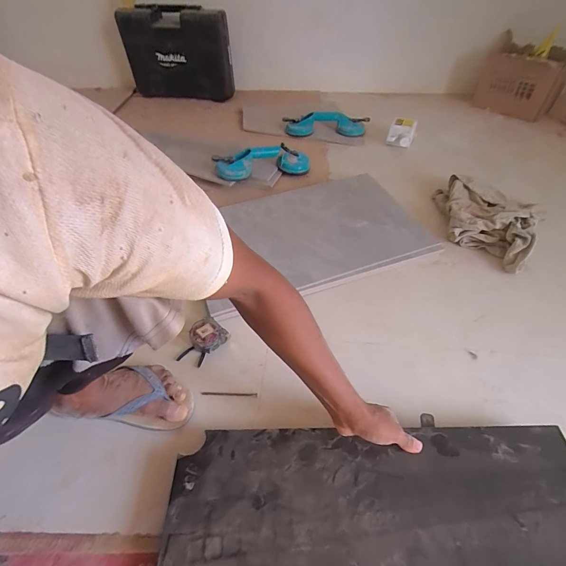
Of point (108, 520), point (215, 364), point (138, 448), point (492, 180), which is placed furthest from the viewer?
point (492, 180)

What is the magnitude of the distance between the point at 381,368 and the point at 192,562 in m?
0.42

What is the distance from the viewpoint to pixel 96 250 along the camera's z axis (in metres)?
0.19

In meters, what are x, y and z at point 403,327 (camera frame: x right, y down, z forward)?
(0.258, 0.095, 0.712)

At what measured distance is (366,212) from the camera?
920mm

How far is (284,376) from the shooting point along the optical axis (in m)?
0.65

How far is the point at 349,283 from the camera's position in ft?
2.57

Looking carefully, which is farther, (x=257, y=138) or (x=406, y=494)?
(x=257, y=138)

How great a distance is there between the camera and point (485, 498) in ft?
1.52

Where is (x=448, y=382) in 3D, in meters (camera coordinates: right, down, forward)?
(0.308, 0.185, 0.622)

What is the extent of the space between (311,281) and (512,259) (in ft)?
1.61

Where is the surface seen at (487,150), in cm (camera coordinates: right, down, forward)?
(76.6, -49.6, 124.6)

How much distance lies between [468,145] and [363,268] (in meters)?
0.83

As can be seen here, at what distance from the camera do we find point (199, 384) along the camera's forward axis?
634mm

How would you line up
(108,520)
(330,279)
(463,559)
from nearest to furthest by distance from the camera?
1. (463,559)
2. (108,520)
3. (330,279)

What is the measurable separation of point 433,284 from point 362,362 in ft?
0.95

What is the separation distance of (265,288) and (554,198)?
1083mm

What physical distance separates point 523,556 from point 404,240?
63.8 cm

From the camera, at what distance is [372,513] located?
0.46 m

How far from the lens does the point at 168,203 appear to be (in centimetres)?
23.0

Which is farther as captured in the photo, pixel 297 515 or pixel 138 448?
pixel 138 448

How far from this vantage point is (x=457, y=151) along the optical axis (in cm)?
127.1
